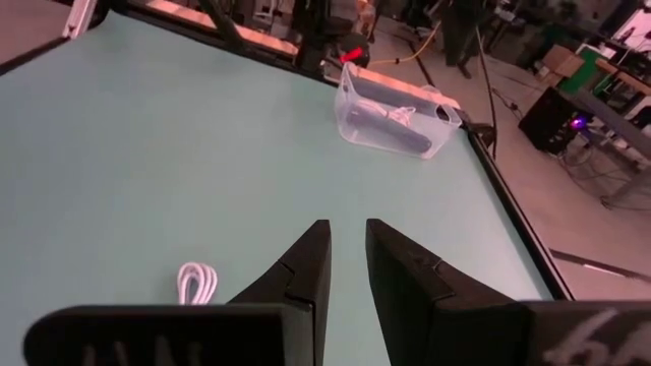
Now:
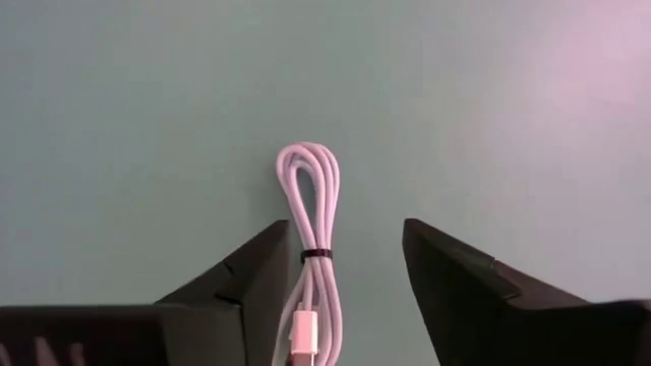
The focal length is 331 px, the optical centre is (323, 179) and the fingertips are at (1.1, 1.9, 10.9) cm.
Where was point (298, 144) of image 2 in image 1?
[194, 262]
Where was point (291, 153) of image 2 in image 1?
[188, 267]
